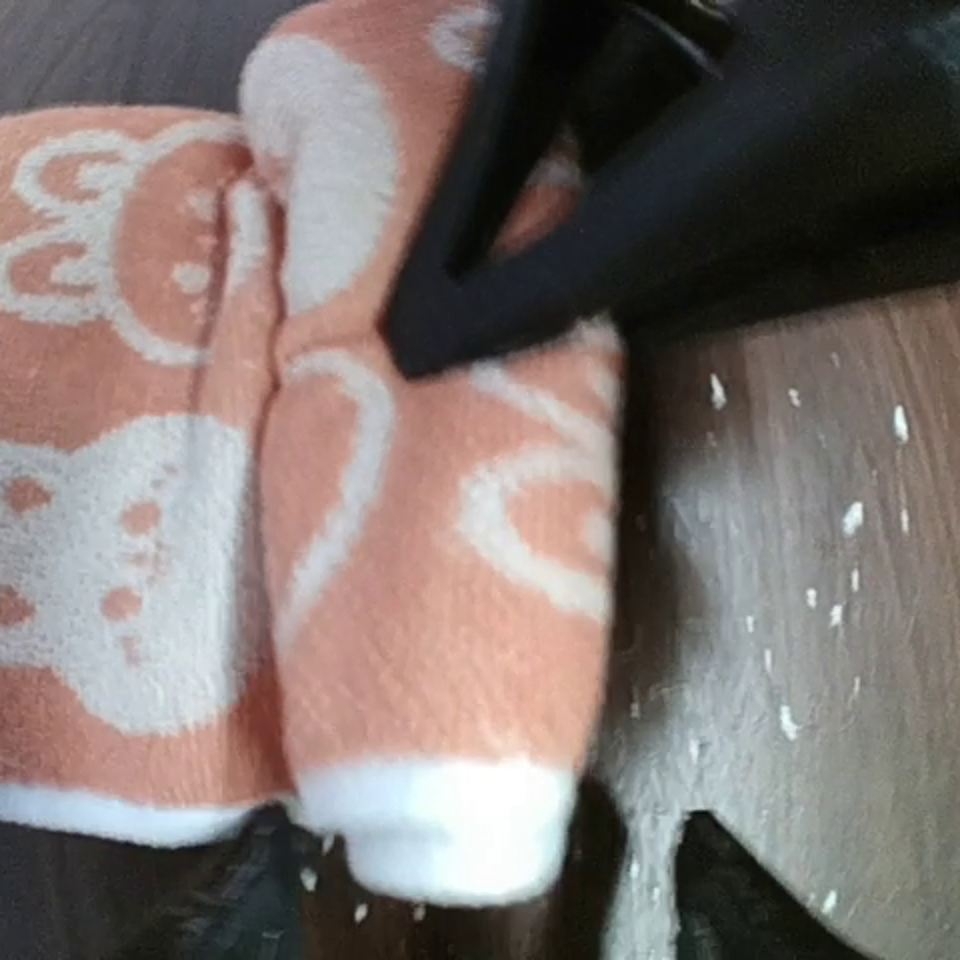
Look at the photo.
(1) alignment move for the orange towel at 171,569?
[a] left 46 mm, then down 41 mm [b] left 46 mm, then up 41 mm [c] right 46 mm, then down 41 mm [d] right 46 mm, then up 41 mm
Solution: b
(2) If the hand keeps moving straight where it points, how far until the fingertips are level with the orange towel at 171,569?
[a] 14 mm [b] 86 mm [c] 26 mm [d] 47 mm
Solution: a
